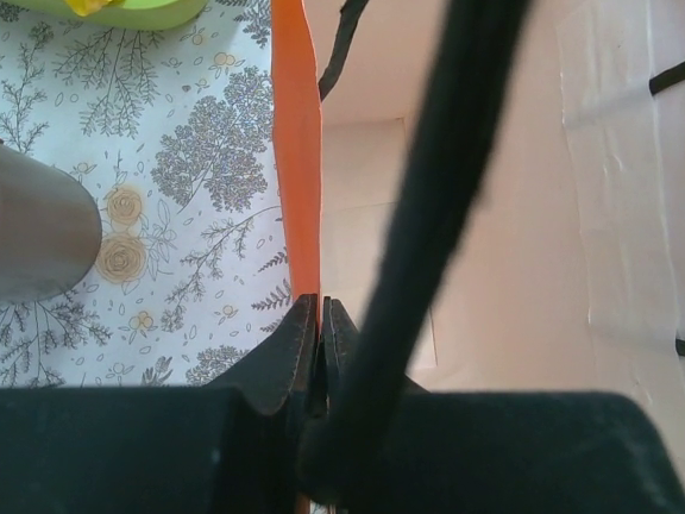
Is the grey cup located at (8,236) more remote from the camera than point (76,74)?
no
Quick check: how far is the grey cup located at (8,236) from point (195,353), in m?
around 0.168 metres
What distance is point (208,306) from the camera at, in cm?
around 36.6 centimetres
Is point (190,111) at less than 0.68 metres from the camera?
yes
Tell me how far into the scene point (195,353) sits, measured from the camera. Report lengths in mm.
around 363 millimetres
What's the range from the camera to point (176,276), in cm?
around 36.3 centimetres
